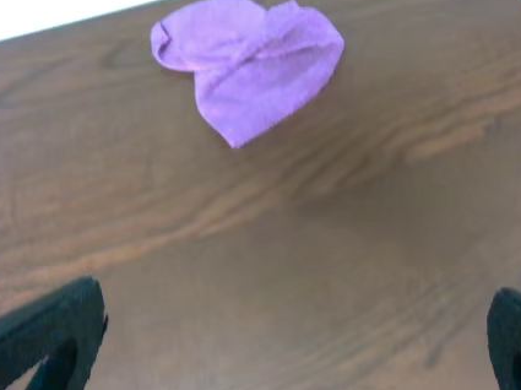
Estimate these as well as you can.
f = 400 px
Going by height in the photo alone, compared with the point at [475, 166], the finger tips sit lower.
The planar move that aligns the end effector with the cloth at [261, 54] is 0.041 meters to the left and 0.002 meters up.
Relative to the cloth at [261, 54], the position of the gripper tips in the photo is lower.
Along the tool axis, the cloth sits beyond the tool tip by 0.412 meters.
